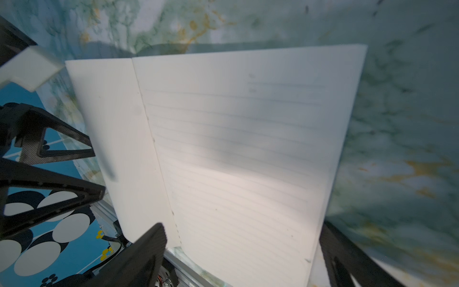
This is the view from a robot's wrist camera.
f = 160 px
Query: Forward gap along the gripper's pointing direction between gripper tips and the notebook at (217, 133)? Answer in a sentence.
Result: I'd say 33 millimeters.
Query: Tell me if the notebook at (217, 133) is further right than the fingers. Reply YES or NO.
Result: NO
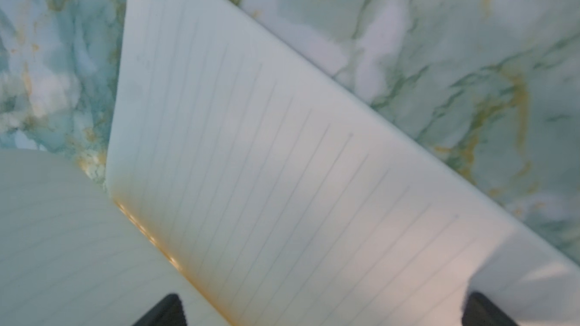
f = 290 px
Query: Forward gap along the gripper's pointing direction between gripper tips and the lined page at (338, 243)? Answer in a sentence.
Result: I'd say 25 millimeters.
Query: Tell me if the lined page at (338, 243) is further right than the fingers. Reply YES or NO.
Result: YES
